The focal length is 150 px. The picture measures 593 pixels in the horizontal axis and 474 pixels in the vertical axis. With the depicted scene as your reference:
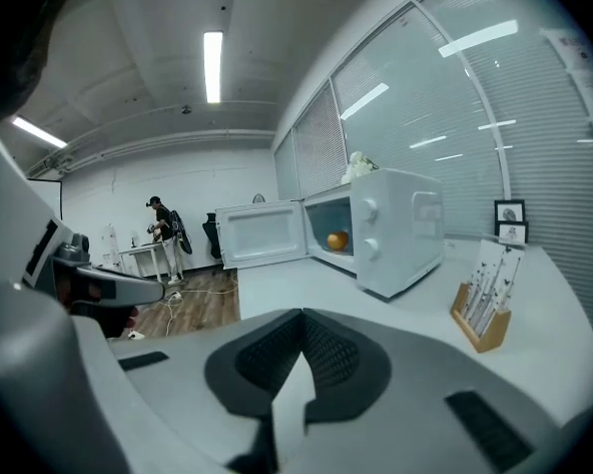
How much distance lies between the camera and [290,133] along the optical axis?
2157 millimetres

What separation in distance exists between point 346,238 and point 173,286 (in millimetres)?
2954

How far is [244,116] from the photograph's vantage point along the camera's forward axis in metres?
2.59

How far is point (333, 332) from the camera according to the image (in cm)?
6.9

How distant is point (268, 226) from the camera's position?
61.1 cm

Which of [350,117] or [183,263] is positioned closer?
[350,117]

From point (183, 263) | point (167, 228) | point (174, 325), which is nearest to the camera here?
point (174, 325)

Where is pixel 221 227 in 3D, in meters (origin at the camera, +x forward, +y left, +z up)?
(0.561, 0.293, 0.035)

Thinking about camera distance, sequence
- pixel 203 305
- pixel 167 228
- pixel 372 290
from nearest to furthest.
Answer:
pixel 372 290
pixel 203 305
pixel 167 228

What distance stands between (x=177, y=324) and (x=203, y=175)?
273.9 cm

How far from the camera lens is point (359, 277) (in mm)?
325

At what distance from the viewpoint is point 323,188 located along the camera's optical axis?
166.6 cm

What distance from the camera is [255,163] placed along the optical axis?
3.06m

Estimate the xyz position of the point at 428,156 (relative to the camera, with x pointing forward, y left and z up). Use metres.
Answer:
(0.619, -0.736, 0.450)

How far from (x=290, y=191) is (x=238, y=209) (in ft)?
6.80

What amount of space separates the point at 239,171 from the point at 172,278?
2509 millimetres

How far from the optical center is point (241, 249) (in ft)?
1.95

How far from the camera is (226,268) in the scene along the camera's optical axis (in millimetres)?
575

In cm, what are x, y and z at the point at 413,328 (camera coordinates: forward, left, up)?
(17.8, -18.0, -14.3)

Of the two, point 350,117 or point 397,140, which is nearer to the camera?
point 397,140

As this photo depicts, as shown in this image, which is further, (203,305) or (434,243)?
(203,305)

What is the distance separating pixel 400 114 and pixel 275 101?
8.845ft

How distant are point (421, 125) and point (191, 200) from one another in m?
3.56
